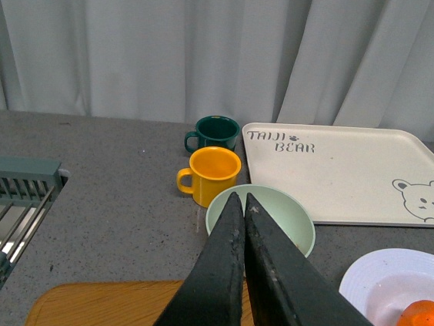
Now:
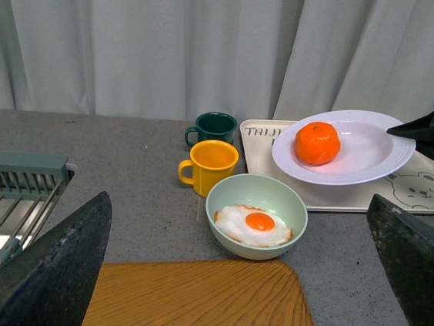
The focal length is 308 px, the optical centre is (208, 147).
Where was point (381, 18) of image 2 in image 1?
[394, 18]
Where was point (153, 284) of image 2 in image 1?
[148, 307]
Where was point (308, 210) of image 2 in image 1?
[315, 223]
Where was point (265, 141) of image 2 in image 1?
[268, 146]
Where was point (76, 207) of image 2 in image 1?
[68, 218]
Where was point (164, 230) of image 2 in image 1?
[161, 244]
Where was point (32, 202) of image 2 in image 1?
[24, 208]
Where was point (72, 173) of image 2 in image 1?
[65, 179]
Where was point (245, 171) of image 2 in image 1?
[248, 179]
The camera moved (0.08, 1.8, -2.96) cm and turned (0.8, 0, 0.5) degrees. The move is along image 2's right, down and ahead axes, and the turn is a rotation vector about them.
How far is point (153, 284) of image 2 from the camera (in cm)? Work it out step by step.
Same point in image 1: (148, 307)
Lens distortion: small
Corrected for the turn = (148, 307) rotated by (-0.8, 0, -0.5) degrees = (149, 313)
Parallax in y = 313 - 284 = 29 px
Pixels from centre = 313 - 147 = 166 px
Depth = (focal length × move down - pixels from centre × move ahead) / parallax = (308 × 1.8 - 166 × (-2.96)) / 29 = (554.4 - (-491.36)) / 29 = 1045.76 / 29 = 36.1 cm
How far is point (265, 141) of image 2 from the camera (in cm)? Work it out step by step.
Same point in image 1: (268, 146)
Lens distortion: small
Corrected for the turn = (268, 146) rotated by (-0.8, 0, -0.5) degrees = (268, 150)
Parallax in y = 150 - 141 = 9 px, too small to triangulate
Depth ≈ 64.5 cm
